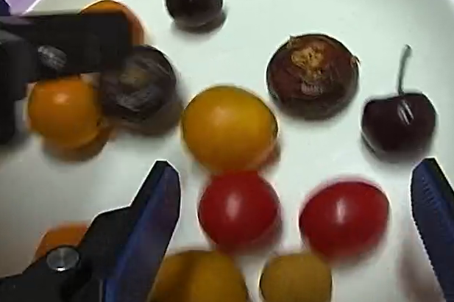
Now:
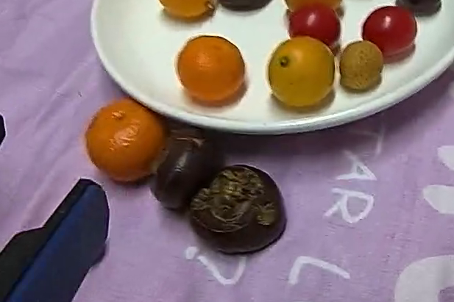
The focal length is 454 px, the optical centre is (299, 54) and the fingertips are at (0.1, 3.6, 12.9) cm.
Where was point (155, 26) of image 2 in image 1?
[37, 155]
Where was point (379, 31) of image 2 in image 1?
[326, 229]
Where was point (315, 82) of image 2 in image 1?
out of view
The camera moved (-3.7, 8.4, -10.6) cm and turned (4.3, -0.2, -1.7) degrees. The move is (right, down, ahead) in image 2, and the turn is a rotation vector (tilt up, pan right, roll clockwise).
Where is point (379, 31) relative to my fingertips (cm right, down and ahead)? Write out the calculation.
Same point in image 1: (326, 229)
Lens distortion: noticeable, but triangulation still works here
Corrected for the turn = (326, 229) rotated by (-4.3, 0.2, 1.7) degrees = (323, 270)
Shift in y = 270 - 31 = 239 px
Pixels from centre = 270 - 54 = 216 px
Depth = (focal length · move down - pixels from centre · move ahead) / shift = (454 · 8.4 - 216 · (-10.6)) / 239 = (3813.6 - (-2289.6)) / 239 = 6103.2 / 239 = 25.5 cm
Right of the camera = (x - centre x) · depth / focal length = (379 - 299) · 25.5 / 454 = 4.5 cm
Down from the camera = (y - centre y) · depth / focal length = (31 - 54) · 25.5 / 454 = -1.3 cm
From the fingertips = (right, down, depth) - fingertips = (4.5, -1.3, 25.5) - (0.1, 3.6, 12.9) = (4.4, -4.9, 12.6) cm
Is that point where the fingertips would close? no
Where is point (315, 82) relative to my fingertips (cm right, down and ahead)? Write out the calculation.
Same point in image 1: out of view, so can't triangulate
Depth by eye ≈ 22.2 cm
Right of the camera = (x - centre x) · depth / focal length = (315 - 299) · 22.2 / 454 = 0.8 cm
Down from the camera = (y - centre y) · depth / focal length = (82 - 54) · 22.2 / 454 = 1.4 cm
From the fingertips = (right, down, depth) - fingertips = (0.8, 1.4, 22.2) - (0.1, 3.6, 12.9) = (0.7, -2.2, 9.3) cm
Is that point where the fingertips would close? no
